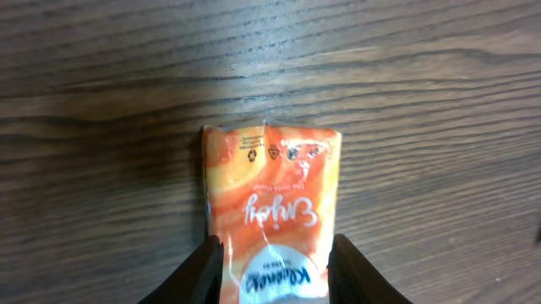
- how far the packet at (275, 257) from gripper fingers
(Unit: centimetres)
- Approx. 1.5 centimetres.
